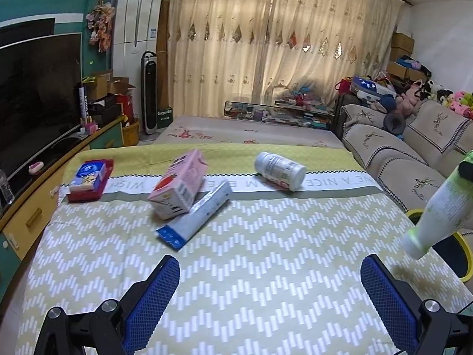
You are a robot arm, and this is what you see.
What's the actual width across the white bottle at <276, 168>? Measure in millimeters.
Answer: 44 mm
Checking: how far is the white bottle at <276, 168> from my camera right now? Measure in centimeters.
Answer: 37.0 cm
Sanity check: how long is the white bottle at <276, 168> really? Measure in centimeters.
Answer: 8.9 cm
